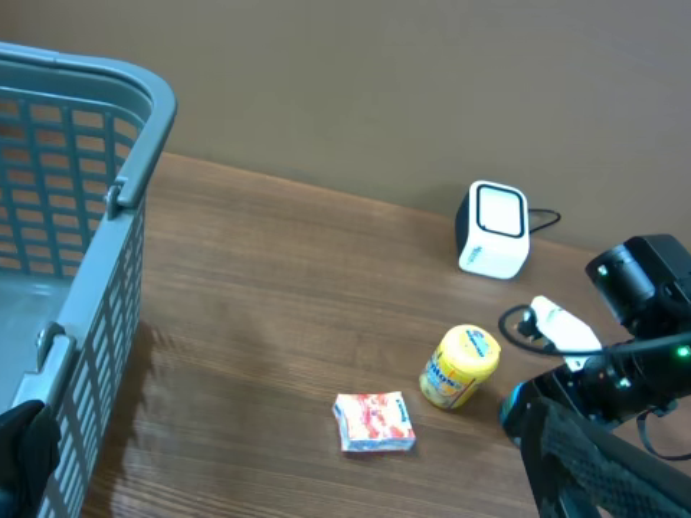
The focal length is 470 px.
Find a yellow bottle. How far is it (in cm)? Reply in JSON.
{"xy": [467, 354], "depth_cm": 46.5}
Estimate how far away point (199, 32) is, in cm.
65.4
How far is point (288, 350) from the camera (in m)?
0.541
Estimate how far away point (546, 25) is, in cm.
57.6
